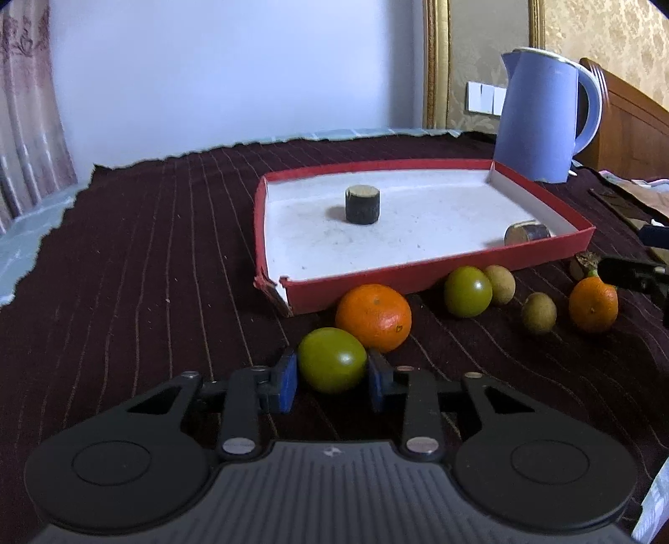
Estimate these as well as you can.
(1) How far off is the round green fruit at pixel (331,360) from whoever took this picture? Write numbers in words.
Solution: thirteen centimetres
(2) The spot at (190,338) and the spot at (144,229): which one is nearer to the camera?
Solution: the spot at (190,338)
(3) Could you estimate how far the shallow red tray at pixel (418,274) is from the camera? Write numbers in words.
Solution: twenty centimetres
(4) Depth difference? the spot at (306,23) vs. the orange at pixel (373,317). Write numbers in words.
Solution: forty-nine centimetres
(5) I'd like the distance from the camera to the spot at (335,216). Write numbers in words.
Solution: thirty-one centimetres
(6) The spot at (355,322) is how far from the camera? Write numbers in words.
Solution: seventeen centimetres
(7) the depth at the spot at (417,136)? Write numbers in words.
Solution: fifty-nine centimetres
